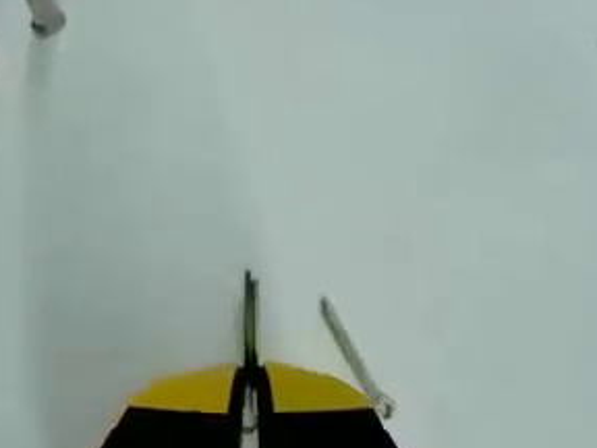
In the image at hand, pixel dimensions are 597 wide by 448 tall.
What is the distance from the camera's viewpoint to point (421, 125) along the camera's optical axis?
196 mm

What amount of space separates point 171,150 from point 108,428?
109 millimetres

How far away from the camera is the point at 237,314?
0.153m

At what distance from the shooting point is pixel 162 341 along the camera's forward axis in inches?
5.69

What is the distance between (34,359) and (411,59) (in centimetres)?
21.6

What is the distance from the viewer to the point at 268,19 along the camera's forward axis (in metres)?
0.199

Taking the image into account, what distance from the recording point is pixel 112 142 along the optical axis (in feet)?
0.534

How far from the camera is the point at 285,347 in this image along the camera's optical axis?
0.503 ft

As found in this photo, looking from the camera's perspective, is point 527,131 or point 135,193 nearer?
point 135,193

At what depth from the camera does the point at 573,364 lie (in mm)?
175

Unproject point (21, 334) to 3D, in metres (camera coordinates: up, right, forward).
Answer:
(-0.043, -0.098, 0.133)

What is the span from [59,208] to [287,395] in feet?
0.370

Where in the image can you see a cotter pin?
(249, 320)

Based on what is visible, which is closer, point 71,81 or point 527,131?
point 71,81

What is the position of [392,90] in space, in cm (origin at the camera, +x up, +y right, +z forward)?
(6.2, 4.6, 19.9)

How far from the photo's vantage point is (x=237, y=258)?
160 mm

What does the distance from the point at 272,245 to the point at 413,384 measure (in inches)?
3.04

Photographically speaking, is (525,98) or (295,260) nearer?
(295,260)
